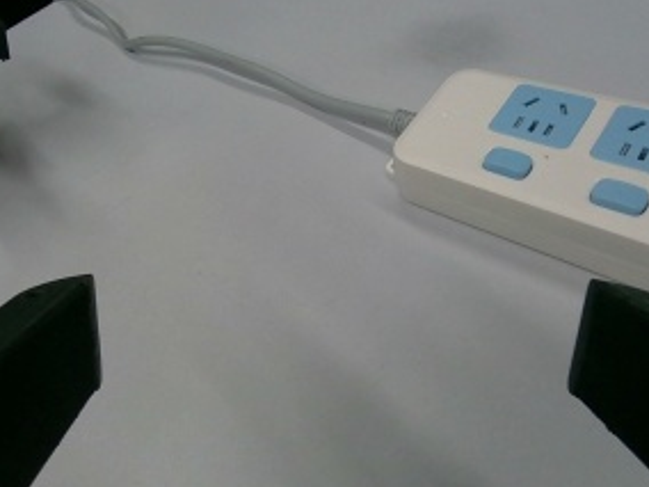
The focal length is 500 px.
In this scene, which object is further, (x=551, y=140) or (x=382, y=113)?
(x=382, y=113)

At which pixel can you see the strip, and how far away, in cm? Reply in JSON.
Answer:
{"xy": [599, 174], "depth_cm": 20.0}

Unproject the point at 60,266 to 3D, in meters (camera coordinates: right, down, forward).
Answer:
(-0.149, 0.013, 0.268)

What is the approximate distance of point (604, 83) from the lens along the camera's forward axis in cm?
26.7

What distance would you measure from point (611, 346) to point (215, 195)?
0.223m

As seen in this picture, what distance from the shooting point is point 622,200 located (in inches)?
7.43

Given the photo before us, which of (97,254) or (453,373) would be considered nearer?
(453,373)

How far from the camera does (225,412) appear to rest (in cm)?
20.0

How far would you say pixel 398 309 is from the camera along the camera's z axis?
21.3 cm

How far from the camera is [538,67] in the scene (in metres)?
0.285

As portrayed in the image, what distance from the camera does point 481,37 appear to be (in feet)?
1.021

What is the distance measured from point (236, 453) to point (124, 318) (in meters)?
0.093

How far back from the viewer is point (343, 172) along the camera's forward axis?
267 millimetres

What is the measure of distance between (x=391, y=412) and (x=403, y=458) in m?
0.017

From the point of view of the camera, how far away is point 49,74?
403 mm

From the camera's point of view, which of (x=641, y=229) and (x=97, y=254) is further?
(x=97, y=254)

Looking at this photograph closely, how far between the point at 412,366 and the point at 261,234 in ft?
0.333

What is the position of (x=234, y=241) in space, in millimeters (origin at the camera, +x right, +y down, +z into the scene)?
(-47, -1, 253)
